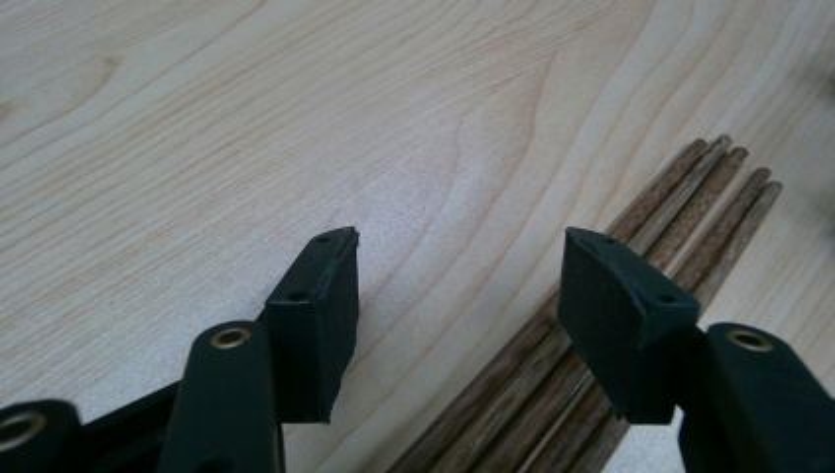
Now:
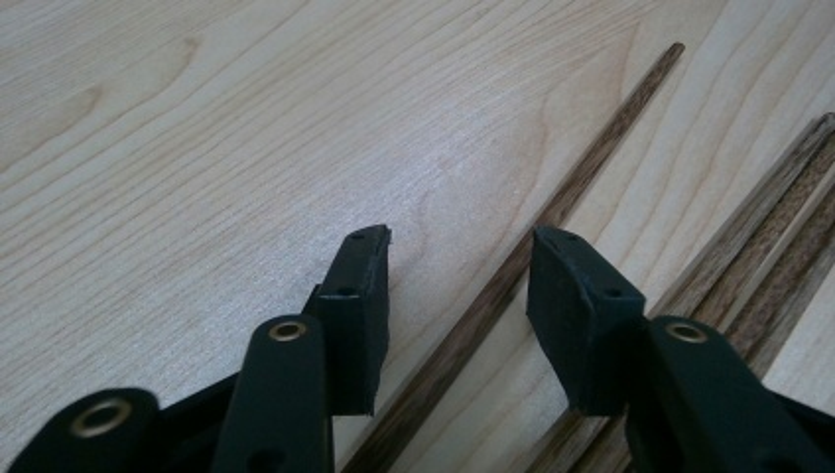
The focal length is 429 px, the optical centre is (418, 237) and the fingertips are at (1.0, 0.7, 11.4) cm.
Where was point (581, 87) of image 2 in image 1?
[498, 111]
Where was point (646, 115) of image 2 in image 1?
[558, 135]
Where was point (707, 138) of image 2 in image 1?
[615, 160]
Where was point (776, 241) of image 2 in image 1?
[674, 259]
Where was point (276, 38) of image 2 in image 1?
[199, 59]
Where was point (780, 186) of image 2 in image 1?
[675, 204]
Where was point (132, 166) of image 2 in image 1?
[35, 183]
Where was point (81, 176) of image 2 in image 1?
out of view
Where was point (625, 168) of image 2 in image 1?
[535, 187]
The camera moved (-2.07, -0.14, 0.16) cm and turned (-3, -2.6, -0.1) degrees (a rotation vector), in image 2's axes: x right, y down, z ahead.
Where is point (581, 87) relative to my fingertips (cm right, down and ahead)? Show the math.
Same point in image 1: (498, 111)
Lens distortion: small
With the camera's turn undone = (498, 111) rotated by (3, 2.6, 0.1) degrees = (520, 85)
Disparity in x = 520 − 581 = -61 px
Pixels from centre = 520 − 418 = 102 px
Depth = (focal length × move right − pixels from centre × move ahead) ÷ disparity = (429 × (-2.07) − 102 × 0.16) ÷ (-61) = (-888.03 − 16.32) ÷ (-61) = -904.35 ÷ (-61) = 14.8 cm
Right of the camera = (x − centre x) × depth ÷ focal length = (581 − 418) × 14.8 ÷ 429 = 5.6 cm
Down from the camera = (y − centre y) × depth ÷ focal length = (87 − 237) × 14.8 ÷ 429 = -5.2 cm
Offset = (right, down, depth) − fingertips = (5.6, -5.2, 14.8) − (1.0, 0.7, 11.4) = (4.6, -5.9, 3.4) cm
If I closed now, would that point be between the fingertips? no
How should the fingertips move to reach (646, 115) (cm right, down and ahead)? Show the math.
Same point in image 1: (558, 135)
Lens distortion: small
With the camera's turn undone = (558, 135) rotated by (3, 2.6, 0.1) degrees = (582, 109)
Disparity in x = 582 − 646 = -64 px
Pixels from centre = 582 − 418 = 164 px
Depth = (focal length × move right − pixels from centre × move ahead) ÷ disparity = (429 × (-2.07) − 164 × 0.16) ÷ (-64) = (-888.03 − 26.24) ÷ (-64) = -914.27 ÷ (-64) = 14.3 cm
Right of the camera = (x − centre x) × depth ÷ focal length = (646 − 418) × 14.3 ÷ 429 = 7.6 cm
Down from the camera = (y − centre y) × depth ÷ focal length = (115 − 237) × 14.3 ÷ 429 = -4.1 cm
Offset = (right, down, depth) − fingertips = (7.6, -4.1, 14.3) − (1.0, 0.7, 11.4) = (6.6, -4.8, 2.9) cm
If I closed now, would that point be between the fingertips? no
